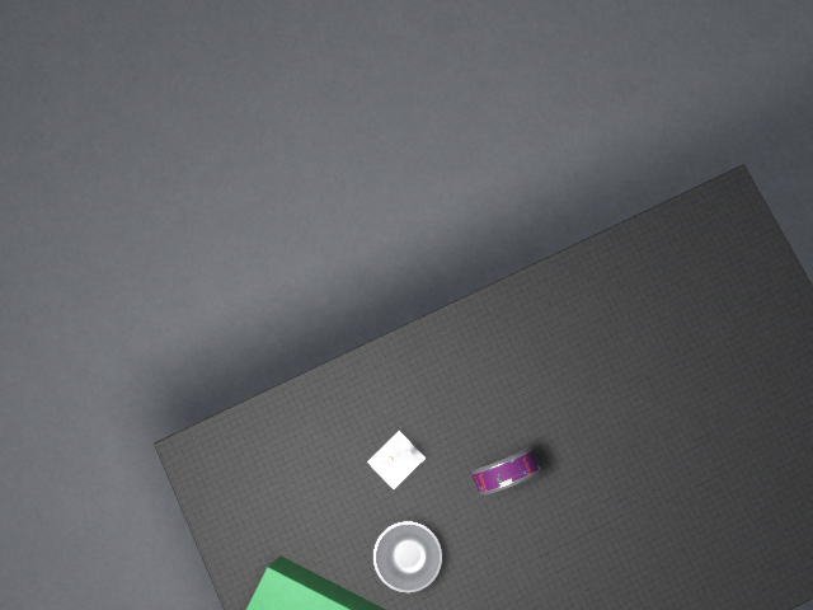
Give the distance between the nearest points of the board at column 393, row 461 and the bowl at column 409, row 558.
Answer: About 5 cm.
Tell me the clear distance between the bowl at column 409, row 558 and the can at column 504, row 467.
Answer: About 8 cm.
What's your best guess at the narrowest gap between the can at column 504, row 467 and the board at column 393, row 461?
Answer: About 7 cm.
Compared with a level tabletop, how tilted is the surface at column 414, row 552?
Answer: About 0 degrees.
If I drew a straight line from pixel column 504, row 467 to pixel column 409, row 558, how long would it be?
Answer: About 19 cm.
